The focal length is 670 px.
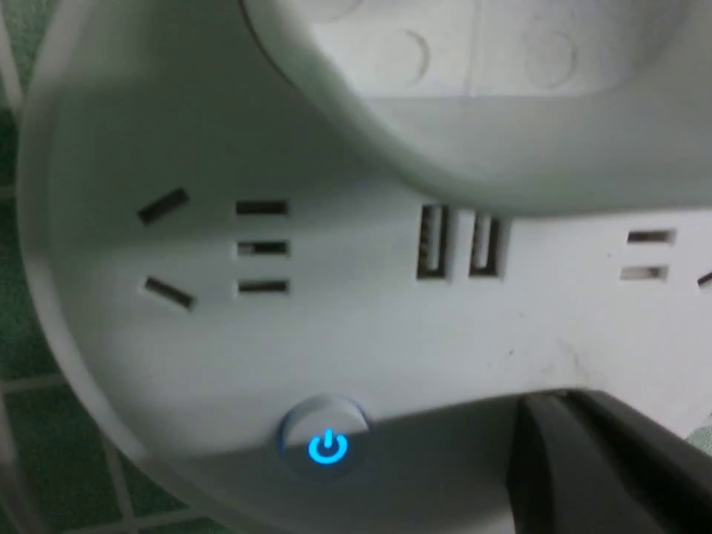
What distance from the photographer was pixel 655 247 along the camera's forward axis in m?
0.115

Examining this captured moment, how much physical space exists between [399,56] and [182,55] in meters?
0.031

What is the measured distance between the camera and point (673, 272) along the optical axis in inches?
4.65

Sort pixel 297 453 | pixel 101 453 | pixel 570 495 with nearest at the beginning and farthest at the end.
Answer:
pixel 570 495 < pixel 297 453 < pixel 101 453

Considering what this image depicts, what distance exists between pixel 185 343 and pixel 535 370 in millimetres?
60

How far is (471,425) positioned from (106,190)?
0.073 m

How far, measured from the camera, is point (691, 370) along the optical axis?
12.7 cm

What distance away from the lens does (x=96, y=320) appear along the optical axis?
101mm

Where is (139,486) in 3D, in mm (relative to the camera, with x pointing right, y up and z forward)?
(-49, -50, 148)

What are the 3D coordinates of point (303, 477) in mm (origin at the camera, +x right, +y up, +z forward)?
(-9, -36, 114)

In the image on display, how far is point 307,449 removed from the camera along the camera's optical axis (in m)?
0.112

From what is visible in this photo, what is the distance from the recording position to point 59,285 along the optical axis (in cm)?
9.9

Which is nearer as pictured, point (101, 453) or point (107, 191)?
point (107, 191)

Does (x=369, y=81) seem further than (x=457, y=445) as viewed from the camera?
No

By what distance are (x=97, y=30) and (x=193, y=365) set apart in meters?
0.051

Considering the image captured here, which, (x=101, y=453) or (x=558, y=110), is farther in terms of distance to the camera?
(x=101, y=453)

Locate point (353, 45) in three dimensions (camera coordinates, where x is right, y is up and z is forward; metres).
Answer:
(0.000, 0.031, 0.096)

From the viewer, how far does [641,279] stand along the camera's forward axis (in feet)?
0.384

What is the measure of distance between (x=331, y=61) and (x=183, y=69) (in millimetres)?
20

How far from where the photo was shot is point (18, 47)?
4.42 inches

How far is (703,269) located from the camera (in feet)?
0.391

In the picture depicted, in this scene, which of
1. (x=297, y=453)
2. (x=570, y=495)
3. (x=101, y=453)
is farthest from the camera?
(x=101, y=453)
